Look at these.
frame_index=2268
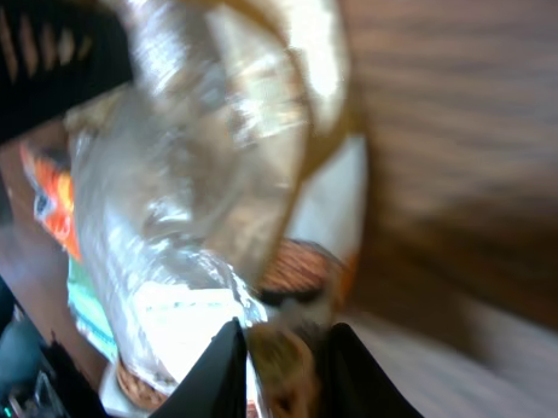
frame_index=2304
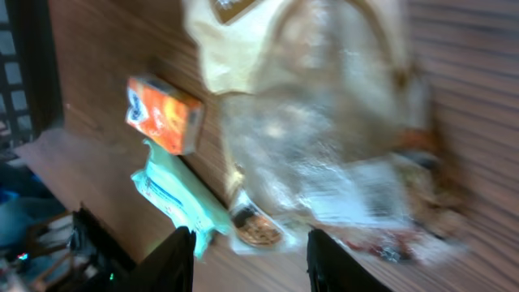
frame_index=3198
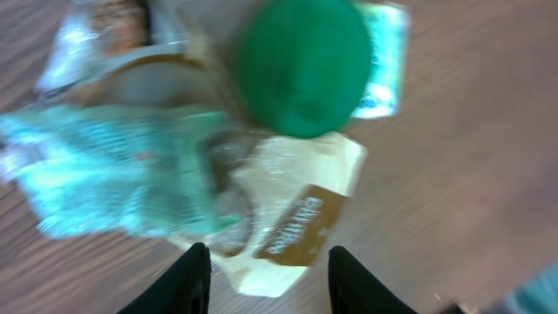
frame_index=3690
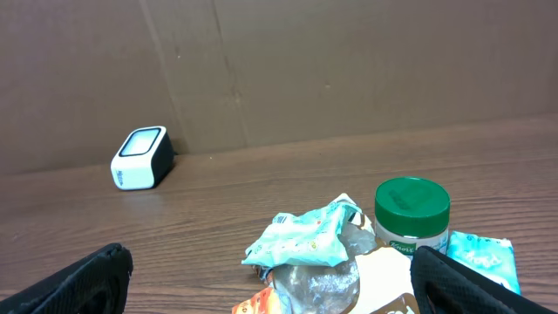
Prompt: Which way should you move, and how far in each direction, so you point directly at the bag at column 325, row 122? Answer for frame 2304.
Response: right by 3.5 cm and up by 2.5 cm

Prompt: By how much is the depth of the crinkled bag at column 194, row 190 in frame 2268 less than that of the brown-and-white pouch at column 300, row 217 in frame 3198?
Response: 8.2 cm

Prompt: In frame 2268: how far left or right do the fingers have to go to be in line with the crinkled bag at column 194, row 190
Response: left by 3.2 cm

